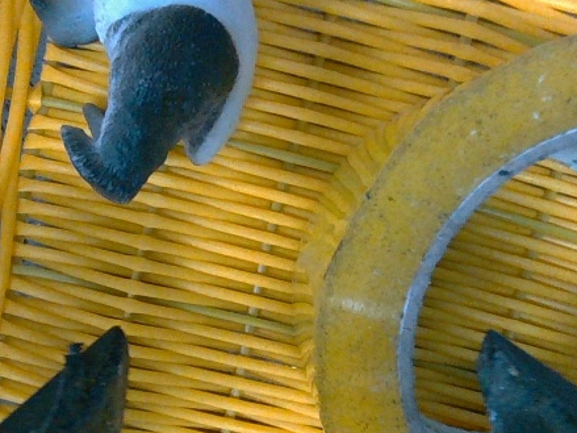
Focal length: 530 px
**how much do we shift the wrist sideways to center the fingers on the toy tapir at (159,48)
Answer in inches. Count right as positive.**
-1.0

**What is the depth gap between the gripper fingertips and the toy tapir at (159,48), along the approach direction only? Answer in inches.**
0.8

